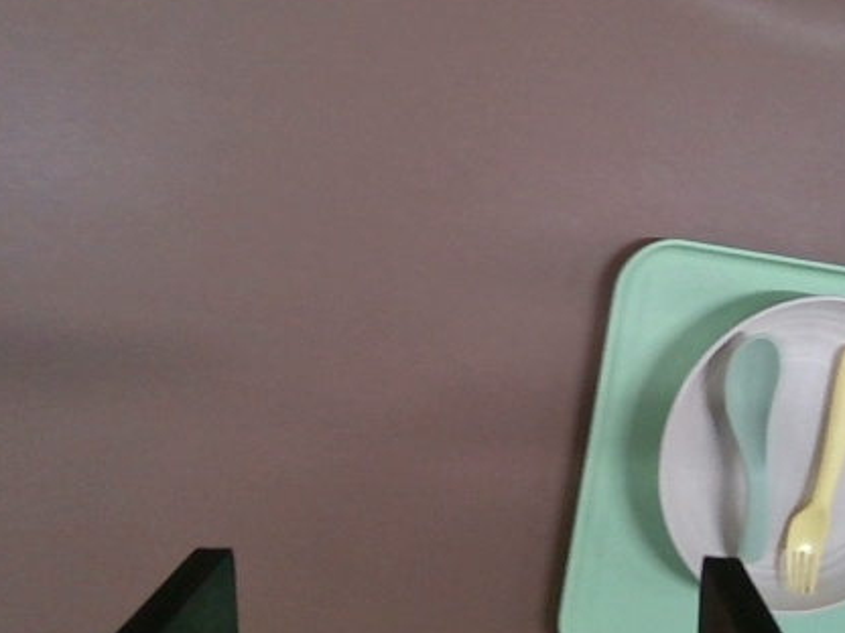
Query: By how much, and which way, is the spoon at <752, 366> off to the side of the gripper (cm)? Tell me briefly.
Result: Roughly 14.5 cm right for the spoon at <752, 366>.
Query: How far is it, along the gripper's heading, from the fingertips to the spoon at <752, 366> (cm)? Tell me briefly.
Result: Around 29.2 cm forward.
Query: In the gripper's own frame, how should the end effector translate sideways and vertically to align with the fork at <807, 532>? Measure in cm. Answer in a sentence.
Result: The gripper should go 18.7 cm right and 10.7 cm down.
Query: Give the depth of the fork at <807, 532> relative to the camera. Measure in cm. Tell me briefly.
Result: Maybe 48.2 cm.
